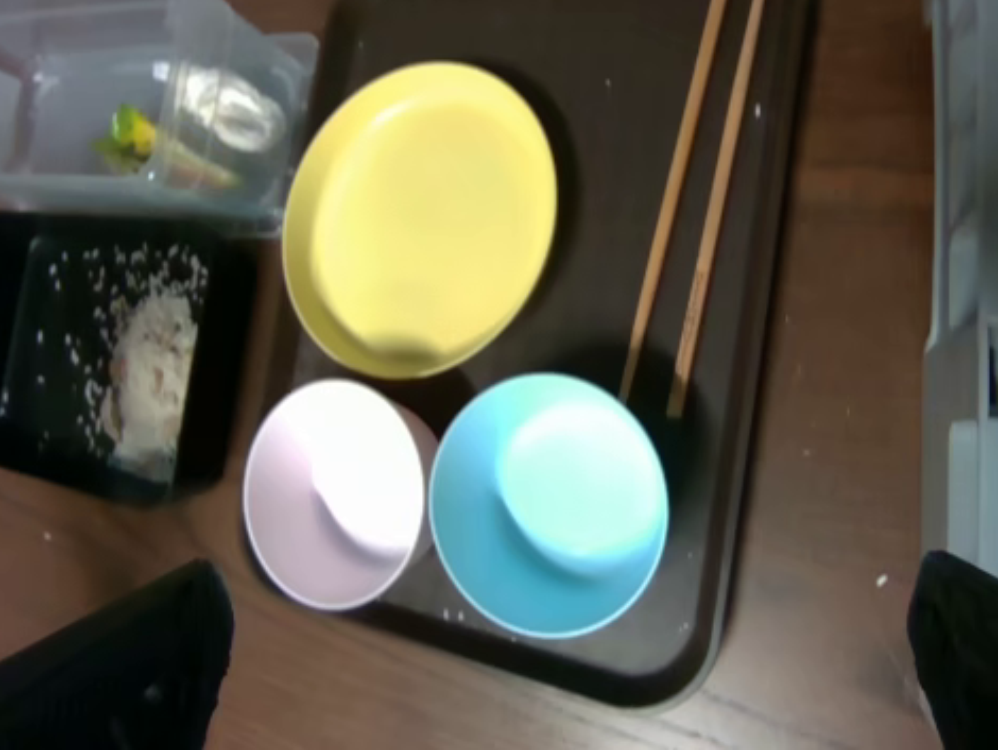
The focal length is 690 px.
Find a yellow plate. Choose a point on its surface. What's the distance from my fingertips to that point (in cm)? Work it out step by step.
Where the fingertips would meet: at (554, 617), depth ≈ 9.5 cm
Yellow plate: at (423, 198), depth ≈ 41.2 cm
Forward = object depth - fingertip depth = 41.2 - 9.5 = 31.7 cm
Right of the fingertips ≈ -7.9 cm
Down from the fingertips ≈ -13.4 cm
Straight-line distance = √(forward² + right² + down²) = √(31.7² + (-7.9)² + (-13.4)²) = 35.3 cm
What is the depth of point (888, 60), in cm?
32.4
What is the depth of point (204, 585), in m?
0.090
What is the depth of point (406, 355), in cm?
40.3
